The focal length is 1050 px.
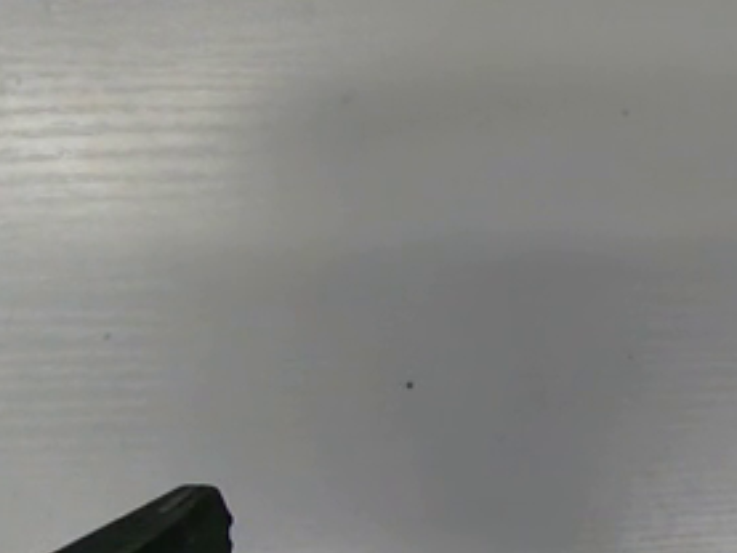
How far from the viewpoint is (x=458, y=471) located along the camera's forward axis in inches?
11.96

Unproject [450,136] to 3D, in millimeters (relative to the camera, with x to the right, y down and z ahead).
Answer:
(23, -38, 293)

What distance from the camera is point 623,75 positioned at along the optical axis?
0.29 meters

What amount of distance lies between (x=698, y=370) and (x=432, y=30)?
0.411 ft

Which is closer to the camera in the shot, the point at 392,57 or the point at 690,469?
the point at 392,57

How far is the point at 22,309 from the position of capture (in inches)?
11.40

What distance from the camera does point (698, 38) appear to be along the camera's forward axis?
29.6cm

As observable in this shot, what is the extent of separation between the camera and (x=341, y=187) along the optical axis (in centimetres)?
29.2

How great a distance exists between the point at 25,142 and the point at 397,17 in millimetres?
100

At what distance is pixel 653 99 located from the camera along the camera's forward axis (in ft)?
0.97

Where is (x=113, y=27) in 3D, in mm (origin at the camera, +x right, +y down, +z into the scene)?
(-63, -61, 284)

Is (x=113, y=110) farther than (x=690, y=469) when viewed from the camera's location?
No

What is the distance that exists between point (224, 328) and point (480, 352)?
71mm

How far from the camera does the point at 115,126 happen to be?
0.940 ft

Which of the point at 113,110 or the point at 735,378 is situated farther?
the point at 735,378

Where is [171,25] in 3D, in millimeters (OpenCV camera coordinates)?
(-49, -63, 285)

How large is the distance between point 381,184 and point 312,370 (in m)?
0.06

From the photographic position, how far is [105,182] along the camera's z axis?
0.29 metres

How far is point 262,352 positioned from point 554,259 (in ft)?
0.28

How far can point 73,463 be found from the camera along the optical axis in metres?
0.29
